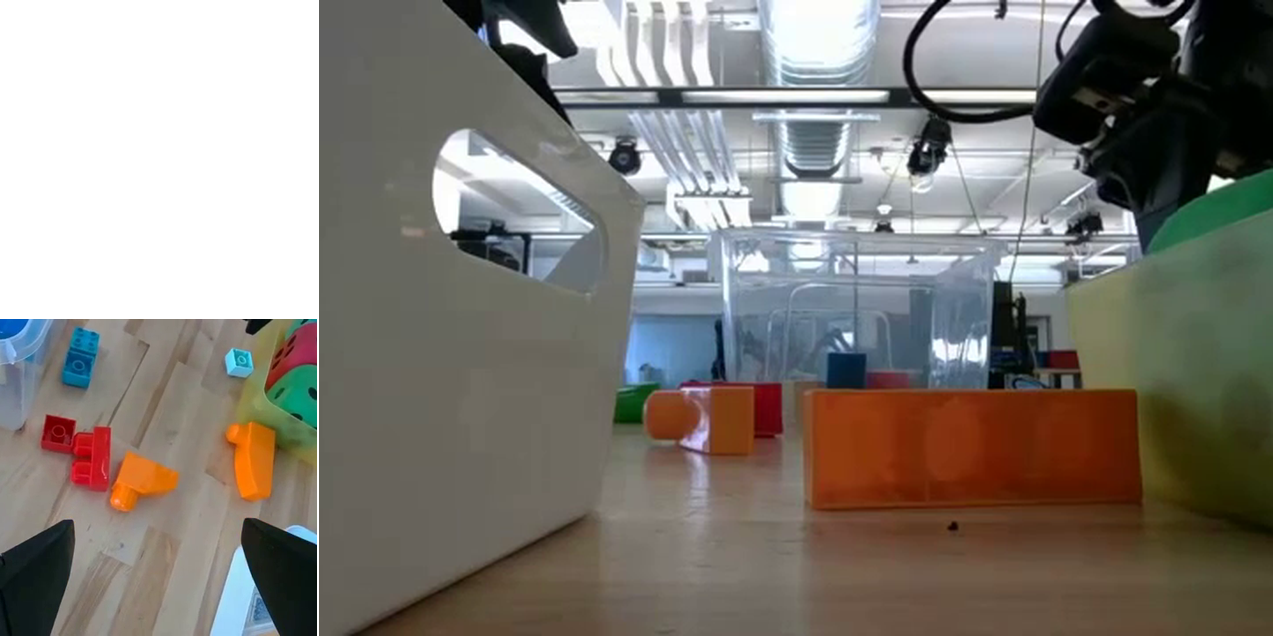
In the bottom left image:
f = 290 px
The horizontal offset in the image from the tool tip to the orange block @ [141, 479] is 0.4 cm to the left.
The lateral shift required before the jaws line up with the red blocks @ [81, 451] is 6.7 cm to the left.
